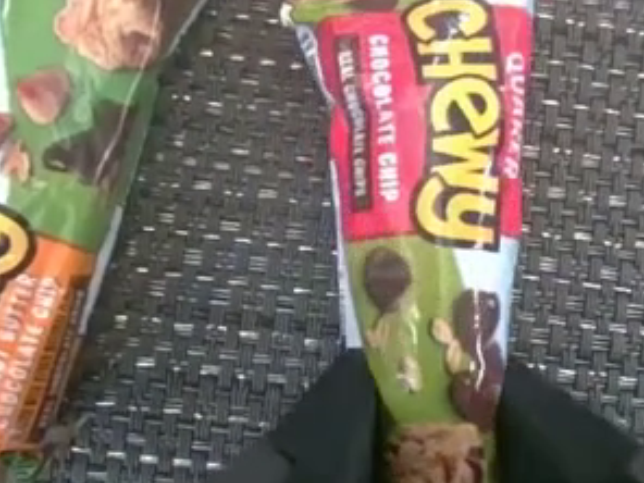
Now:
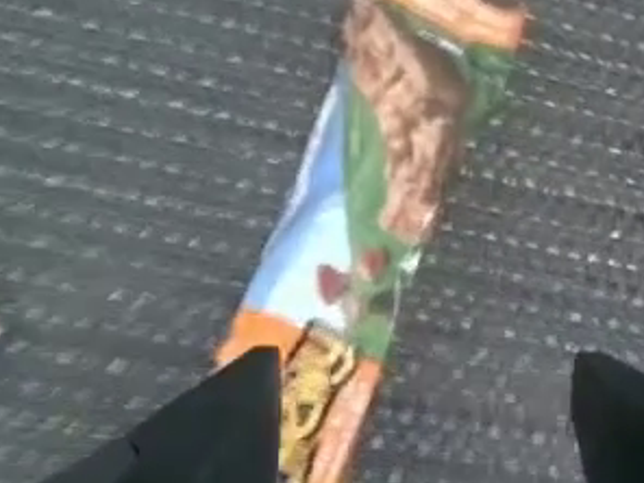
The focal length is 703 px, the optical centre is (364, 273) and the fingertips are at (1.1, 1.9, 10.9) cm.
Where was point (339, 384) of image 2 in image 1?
[6, 276]
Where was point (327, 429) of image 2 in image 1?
out of view
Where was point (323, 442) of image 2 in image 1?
out of view
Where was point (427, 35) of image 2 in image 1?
out of view
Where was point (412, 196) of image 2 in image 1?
out of view
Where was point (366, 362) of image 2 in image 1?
[48, 243]
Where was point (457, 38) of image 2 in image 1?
out of view
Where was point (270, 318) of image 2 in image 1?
out of view
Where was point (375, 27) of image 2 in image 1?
out of view
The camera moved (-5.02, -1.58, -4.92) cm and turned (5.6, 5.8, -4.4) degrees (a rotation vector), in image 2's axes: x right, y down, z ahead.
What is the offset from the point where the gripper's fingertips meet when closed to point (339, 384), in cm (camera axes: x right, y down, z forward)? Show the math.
In image 1: (6, 276)
Lens distortion: small
With the camera's turn undone = (6, 276) rotated by (-5.6, -5.8, 4.4) degrees = (-92, 315)
Disparity in x = -92 - 339 = -431 px
Pixels from centre = -92 - 364 = -456 px
Depth = (focal length · move right - pixels from centre · move ahead) / disparity = (703 · (-5.02) - (-456) · (-4.92)) / (-431) = (-3529.06 - 2243.52) / (-431) = -5772.58 / (-431) = 13.4 cm
Right of the camera = (x - centre x) · depth / focal length = (339 - 364) · 13.4 / 703 = -0.5 cm
Down from the camera = (y - centre y) · depth / focal length = (384 - 273) · 13.4 / 703 = 2.1 cm
From the fingertips = (right, down, depth) - fingertips = (-0.5, 2.1, 13.4) - (1.1, 1.9, 10.9) = (-1.6, 0.2, 2.5) cm
Between the fingers? no
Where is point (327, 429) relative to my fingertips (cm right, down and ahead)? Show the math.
In image 1: out of view, so can't triangulate
Depth ≈ 13.1 cm
Right of the camera = (x - centre x) · depth / focal length = (327 - 364) · 13.1 / 703 = -0.7 cm
Down from the camera = (y - centre y) · depth / focal length = (429 - 273) · 13.1 / 703 = 2.9 cm
From the fingertips = (right, down, depth) - fingertips = (-0.7, 2.9, 13.1) - (1.1, 1.9, 10.9) = (-1.8, 1.0, 2.2) cm
Between the fingers? no
